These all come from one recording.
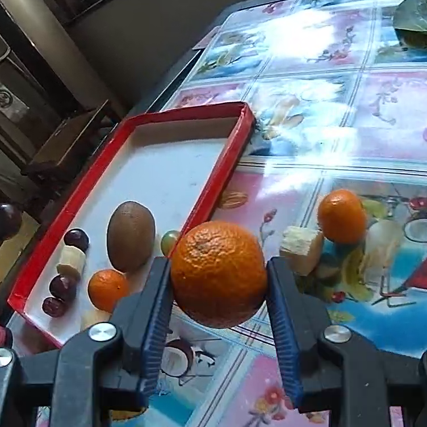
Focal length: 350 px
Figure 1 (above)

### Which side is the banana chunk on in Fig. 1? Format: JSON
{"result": "right"}

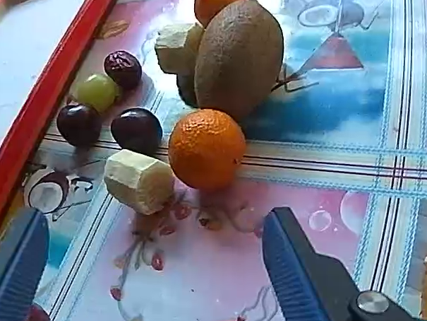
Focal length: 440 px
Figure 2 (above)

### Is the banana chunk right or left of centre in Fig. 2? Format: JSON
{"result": "left"}

